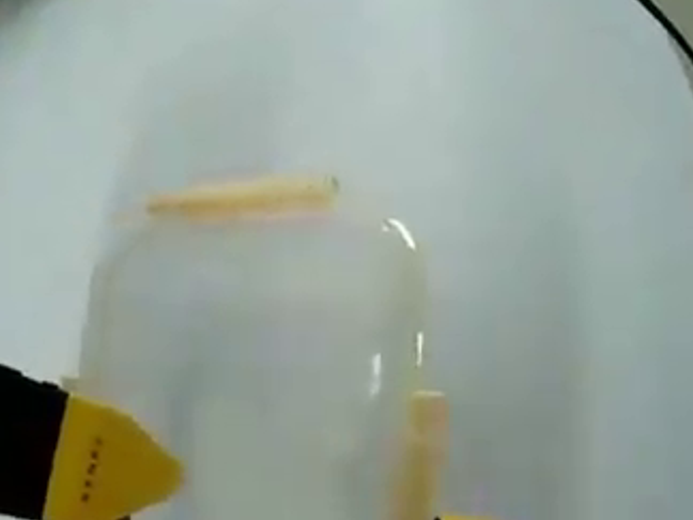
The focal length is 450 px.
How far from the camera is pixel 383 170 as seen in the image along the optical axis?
208 millimetres

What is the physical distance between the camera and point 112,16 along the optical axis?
30.0cm

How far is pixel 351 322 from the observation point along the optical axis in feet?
0.613

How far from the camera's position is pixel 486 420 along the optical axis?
166mm

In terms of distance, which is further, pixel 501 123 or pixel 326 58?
pixel 326 58

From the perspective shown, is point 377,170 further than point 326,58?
No

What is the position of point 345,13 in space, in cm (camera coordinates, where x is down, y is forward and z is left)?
(-14.9, 24.5, -0.4)

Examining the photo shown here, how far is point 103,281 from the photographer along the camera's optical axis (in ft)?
0.701

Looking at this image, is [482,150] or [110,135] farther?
[110,135]

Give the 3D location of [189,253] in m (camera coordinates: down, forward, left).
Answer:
(-0.004, 0.204, 0.073)

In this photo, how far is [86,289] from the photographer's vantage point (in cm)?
21.7

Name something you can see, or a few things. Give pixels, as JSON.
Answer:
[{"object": "clear plastic container", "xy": [249, 444]}]

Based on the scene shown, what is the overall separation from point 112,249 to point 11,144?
0.555ft

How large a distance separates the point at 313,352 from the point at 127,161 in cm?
15.9

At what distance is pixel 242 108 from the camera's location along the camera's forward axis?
23.4 cm

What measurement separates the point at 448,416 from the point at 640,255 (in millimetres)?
114

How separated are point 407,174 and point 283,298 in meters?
0.079

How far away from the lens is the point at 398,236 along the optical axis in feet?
0.643
